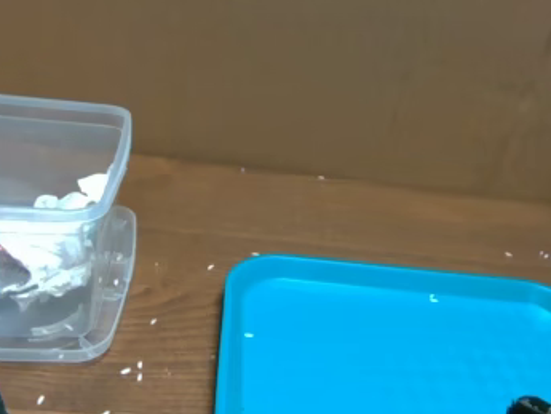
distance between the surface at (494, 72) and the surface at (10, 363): 22 in
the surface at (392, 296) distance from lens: 17 in
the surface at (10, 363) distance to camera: 12 in
